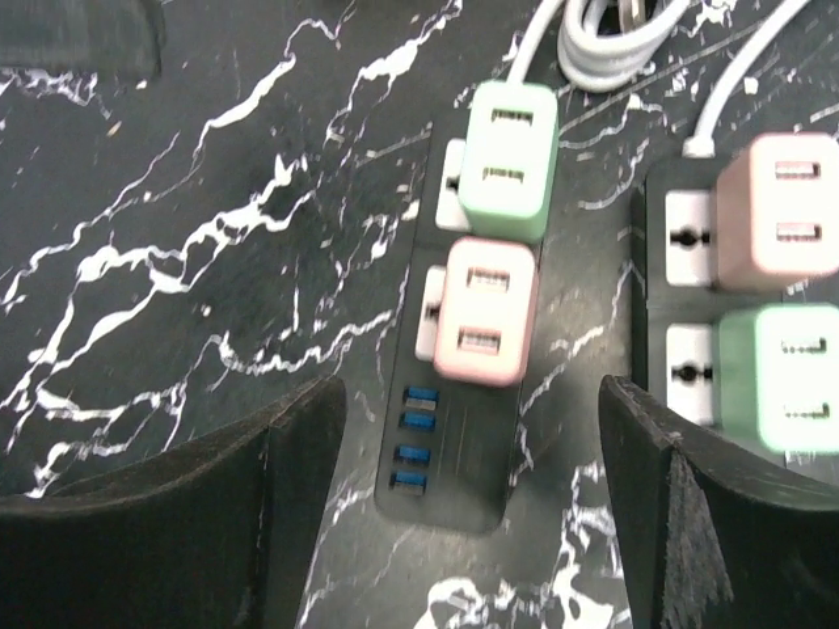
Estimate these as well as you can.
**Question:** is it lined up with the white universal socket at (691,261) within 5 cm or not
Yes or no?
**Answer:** No.

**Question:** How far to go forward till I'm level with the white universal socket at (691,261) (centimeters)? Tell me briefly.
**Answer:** 6 cm more.

